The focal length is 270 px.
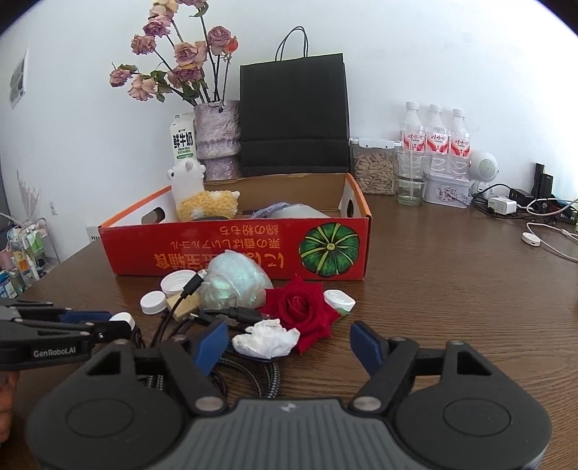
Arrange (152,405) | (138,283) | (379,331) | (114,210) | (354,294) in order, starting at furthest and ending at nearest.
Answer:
(114,210)
(138,283)
(354,294)
(379,331)
(152,405)

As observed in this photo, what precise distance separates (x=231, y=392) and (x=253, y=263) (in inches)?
4.08

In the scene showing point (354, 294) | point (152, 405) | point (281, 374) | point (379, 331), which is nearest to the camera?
point (152, 405)

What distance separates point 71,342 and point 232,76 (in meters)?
0.745

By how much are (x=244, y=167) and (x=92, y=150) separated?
80.8 cm

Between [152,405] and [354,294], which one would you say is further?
[354,294]

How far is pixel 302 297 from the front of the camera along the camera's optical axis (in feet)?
0.654

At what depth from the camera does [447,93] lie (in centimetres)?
48.8

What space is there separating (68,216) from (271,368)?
1549 millimetres

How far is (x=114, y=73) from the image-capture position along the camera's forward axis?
1.519 ft

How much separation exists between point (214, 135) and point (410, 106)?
480 millimetres

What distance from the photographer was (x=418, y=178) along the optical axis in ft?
1.646

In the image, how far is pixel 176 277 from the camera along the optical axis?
272 mm

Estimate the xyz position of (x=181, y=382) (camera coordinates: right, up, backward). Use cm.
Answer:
(-2.9, -3.2, -6.3)

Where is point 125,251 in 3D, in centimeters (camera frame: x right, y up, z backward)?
(-20.4, 1.2, -28.9)

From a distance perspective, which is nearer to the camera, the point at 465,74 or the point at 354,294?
the point at 354,294

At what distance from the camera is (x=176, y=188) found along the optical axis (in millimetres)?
403

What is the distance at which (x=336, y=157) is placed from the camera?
55.2 centimetres

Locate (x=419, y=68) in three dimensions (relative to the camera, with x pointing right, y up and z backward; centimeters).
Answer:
(32.0, 47.7, -47.9)

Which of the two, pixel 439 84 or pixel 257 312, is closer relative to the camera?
pixel 257 312

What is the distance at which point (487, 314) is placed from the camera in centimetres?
20.8

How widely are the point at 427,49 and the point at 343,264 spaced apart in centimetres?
62.9

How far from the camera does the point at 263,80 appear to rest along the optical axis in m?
0.519
